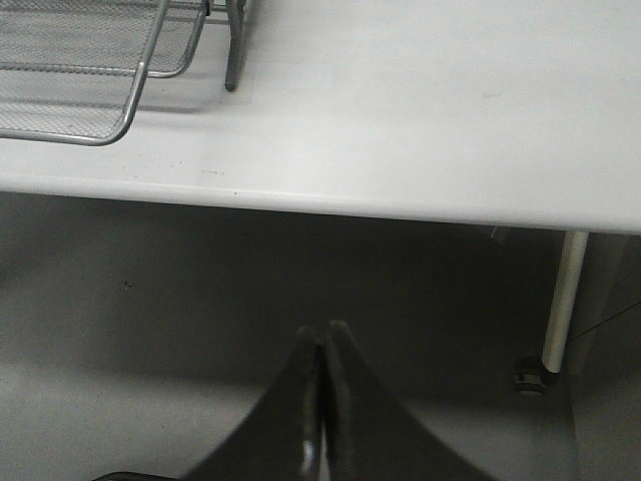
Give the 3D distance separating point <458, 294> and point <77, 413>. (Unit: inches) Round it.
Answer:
35 inches.
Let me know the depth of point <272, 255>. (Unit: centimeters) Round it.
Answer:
120 centimeters.
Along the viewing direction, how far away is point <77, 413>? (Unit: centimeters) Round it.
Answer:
107 centimeters.
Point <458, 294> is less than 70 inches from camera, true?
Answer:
Yes.
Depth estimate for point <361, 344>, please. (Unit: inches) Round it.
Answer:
44 inches.
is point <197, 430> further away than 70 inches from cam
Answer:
No.
